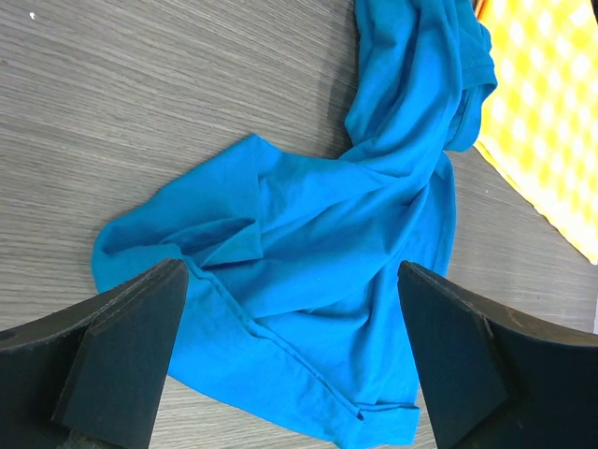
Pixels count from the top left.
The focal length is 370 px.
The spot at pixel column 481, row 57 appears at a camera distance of 30 cm.
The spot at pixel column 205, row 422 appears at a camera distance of 25 cm.
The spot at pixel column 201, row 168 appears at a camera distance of 24 cm.
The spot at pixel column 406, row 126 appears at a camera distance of 26 cm.
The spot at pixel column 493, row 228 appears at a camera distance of 43 cm.
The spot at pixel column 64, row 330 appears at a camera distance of 8 cm.
